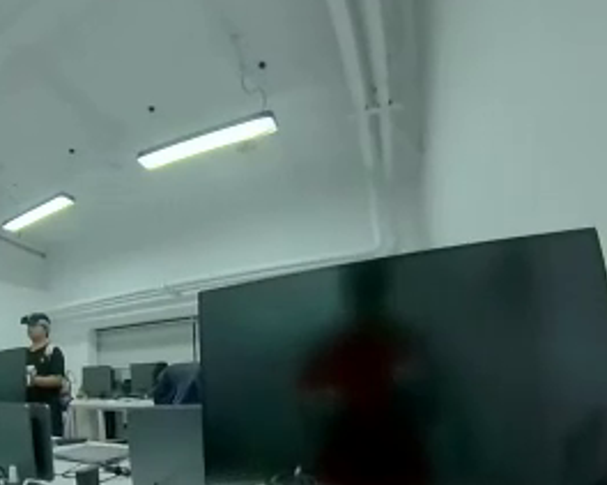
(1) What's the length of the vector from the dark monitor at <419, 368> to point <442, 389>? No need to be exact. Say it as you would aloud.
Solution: Four centimetres.
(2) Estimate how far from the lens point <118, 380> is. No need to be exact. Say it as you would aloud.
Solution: Four hundred eighteen centimetres.
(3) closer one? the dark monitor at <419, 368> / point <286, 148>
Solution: The dark monitor at <419, 368>.
